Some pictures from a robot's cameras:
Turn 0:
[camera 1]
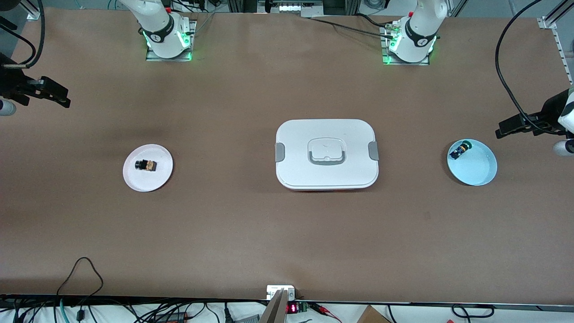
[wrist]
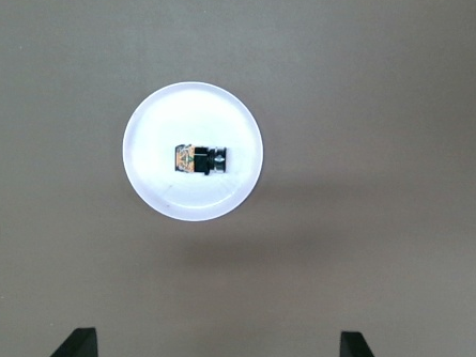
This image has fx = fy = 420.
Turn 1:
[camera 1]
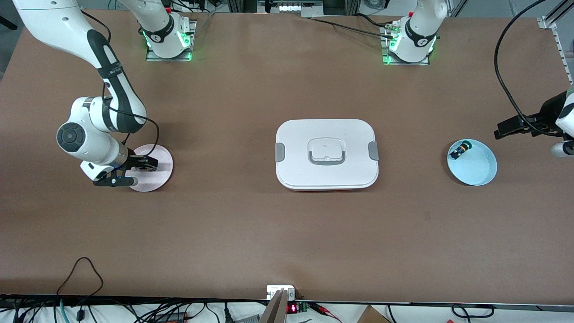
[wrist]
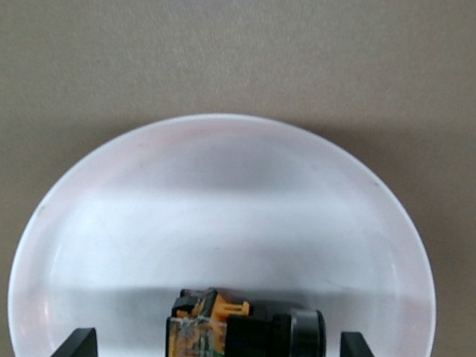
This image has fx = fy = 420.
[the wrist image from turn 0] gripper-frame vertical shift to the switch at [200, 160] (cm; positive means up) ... 5.4
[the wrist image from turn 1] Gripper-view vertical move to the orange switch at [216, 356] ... down
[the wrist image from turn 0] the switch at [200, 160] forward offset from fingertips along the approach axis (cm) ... 39.6
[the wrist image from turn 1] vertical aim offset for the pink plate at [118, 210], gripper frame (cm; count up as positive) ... 4.9
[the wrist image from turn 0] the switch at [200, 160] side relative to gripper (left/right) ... left
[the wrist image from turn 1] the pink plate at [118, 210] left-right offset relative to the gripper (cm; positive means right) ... -4.7
